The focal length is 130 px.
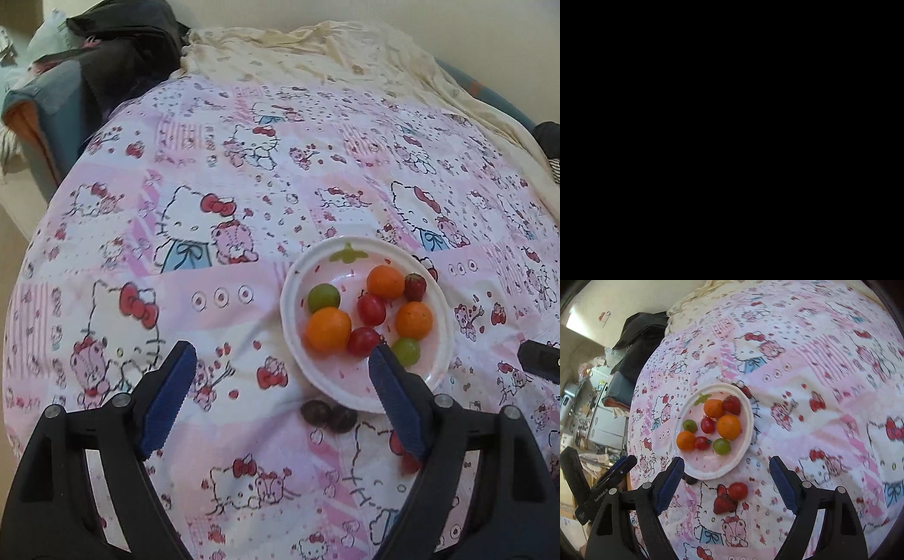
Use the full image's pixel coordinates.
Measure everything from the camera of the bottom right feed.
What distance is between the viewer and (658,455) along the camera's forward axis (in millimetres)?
336

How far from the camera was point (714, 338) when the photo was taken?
0.36 meters

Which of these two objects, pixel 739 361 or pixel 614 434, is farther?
pixel 614 434

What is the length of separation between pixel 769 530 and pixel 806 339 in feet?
1.10

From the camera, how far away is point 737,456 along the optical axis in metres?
0.21

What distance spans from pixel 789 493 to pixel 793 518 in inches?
4.59

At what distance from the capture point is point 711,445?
26.5 cm

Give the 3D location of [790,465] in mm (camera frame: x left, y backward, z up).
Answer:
(-84, -155, -56)

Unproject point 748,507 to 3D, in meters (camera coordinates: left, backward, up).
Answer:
(-0.034, -0.177, -0.133)

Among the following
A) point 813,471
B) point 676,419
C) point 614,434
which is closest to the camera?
point 813,471

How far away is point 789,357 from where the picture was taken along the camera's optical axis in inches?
7.83

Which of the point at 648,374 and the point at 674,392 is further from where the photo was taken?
the point at 648,374

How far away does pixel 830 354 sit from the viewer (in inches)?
5.95

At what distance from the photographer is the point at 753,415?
22.8 cm

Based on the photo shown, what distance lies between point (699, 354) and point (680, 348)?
0.18 meters

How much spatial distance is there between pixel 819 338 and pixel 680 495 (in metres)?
0.44

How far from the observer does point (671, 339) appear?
0.59 m

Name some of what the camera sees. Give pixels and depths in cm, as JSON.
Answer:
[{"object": "loose strawberry", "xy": [724, 504], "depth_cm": 18.2}, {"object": "plate", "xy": [749, 418], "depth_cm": 21.6}]
